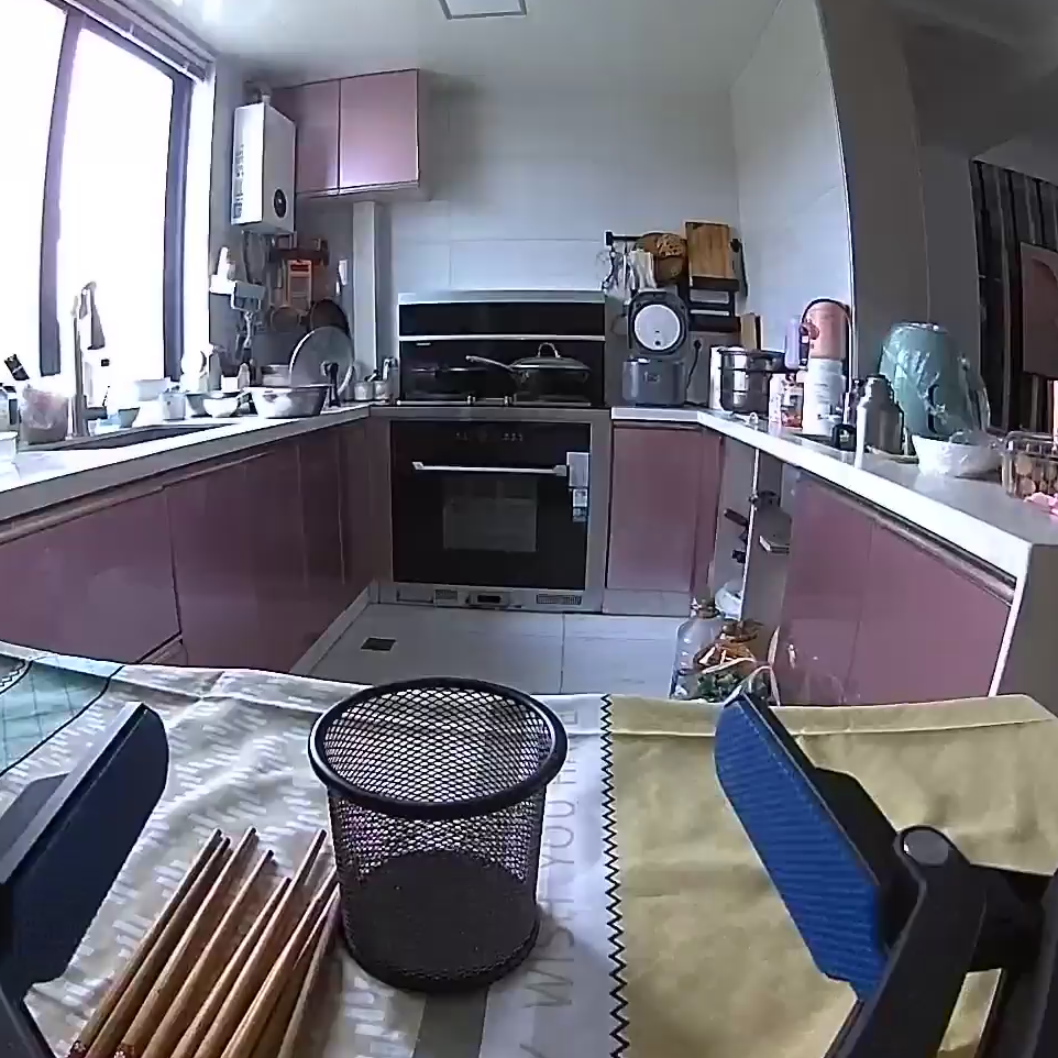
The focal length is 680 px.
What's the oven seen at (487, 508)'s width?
About 2.6 ft.
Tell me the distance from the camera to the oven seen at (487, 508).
About 8.3 ft from the camera.
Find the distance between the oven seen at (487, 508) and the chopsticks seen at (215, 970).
I'd say 7.7 ft.
